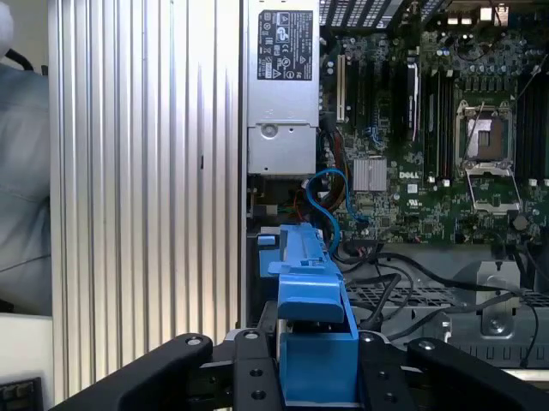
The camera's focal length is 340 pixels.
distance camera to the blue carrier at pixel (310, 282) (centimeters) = 10.8
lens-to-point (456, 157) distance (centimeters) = 44.9
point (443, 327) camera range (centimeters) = 32.2
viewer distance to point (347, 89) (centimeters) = 44.5
